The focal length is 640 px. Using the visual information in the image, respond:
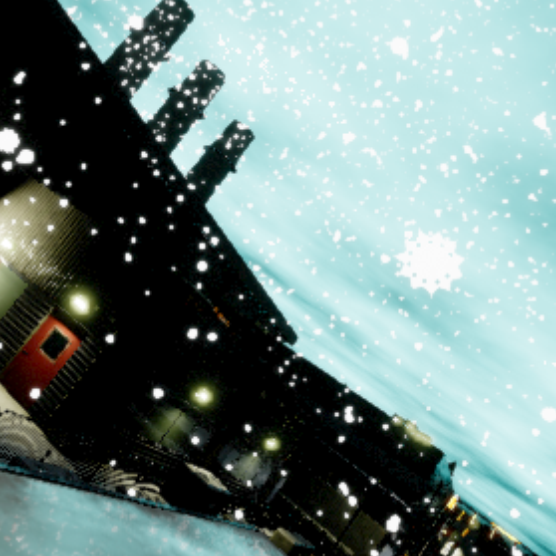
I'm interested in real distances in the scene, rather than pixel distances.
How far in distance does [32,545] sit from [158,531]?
1.99m

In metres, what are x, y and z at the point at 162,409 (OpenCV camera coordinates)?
(-3.43, 3.72, 18.38)

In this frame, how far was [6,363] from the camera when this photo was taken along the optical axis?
16.5m

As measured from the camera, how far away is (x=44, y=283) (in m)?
17.2

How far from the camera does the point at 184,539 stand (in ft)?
17.4

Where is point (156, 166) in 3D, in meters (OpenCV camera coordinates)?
(-4.78, -4.35, 23.87)

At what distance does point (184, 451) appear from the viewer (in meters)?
20.9

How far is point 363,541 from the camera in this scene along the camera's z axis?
4386cm

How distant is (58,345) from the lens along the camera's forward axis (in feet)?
54.1

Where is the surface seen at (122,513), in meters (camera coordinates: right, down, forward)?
(-1.16, 1.69, 4.65)

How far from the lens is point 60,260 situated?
1743 centimetres

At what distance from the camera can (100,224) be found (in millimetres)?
17339

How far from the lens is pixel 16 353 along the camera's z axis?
54.6 ft
